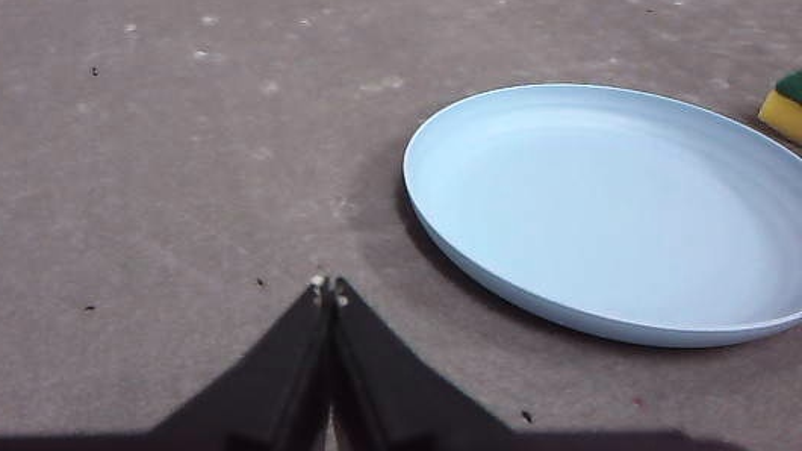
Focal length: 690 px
Which side of the image has the plate @ (631, 215) in it, right or left?
Answer: right
If the camera rolled a full turn around its lens axis, which side of the image would the sponge @ (780, 112) be on, right or left?
Answer: right
